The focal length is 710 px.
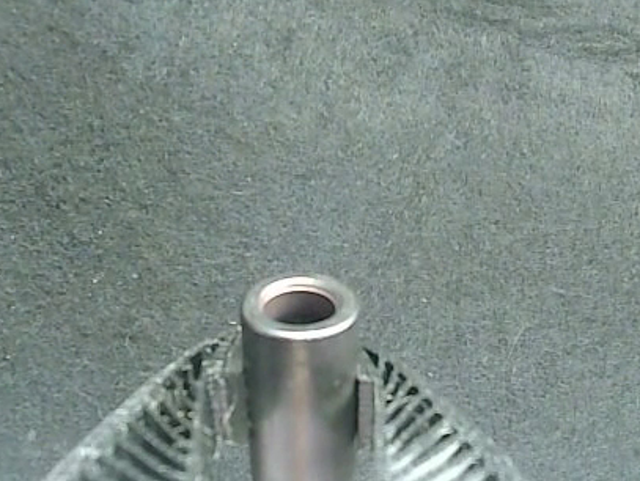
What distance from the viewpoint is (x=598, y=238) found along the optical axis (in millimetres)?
213

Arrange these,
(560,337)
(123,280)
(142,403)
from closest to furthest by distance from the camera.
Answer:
(142,403)
(123,280)
(560,337)

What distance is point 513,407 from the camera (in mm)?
201

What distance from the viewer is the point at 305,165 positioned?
188mm

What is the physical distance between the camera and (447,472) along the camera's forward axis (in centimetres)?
9.5

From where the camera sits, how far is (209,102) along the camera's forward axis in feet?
0.597

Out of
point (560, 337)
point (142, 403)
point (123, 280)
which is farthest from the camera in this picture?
point (560, 337)

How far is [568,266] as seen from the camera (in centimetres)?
21.0

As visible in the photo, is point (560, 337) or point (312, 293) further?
point (560, 337)

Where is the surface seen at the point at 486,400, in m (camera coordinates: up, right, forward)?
(-0.044, 0.046, 0.199)

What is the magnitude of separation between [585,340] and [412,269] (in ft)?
0.190

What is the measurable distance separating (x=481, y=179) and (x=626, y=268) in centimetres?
5.4

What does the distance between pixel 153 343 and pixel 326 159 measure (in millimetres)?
65

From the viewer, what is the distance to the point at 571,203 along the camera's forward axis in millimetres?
212

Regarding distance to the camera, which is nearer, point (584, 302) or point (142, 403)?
point (142, 403)

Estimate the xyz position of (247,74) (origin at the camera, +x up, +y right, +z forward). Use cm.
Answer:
(4.3, -1.9, 18.6)

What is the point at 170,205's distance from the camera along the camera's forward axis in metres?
0.177

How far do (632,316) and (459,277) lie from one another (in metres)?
0.058

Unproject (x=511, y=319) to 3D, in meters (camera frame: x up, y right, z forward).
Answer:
(-0.022, 0.054, 0.203)

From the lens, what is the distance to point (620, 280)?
21.5 cm

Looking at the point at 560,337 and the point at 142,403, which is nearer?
the point at 142,403

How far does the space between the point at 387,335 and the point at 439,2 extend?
9.5 centimetres

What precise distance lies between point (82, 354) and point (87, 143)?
0.166 feet
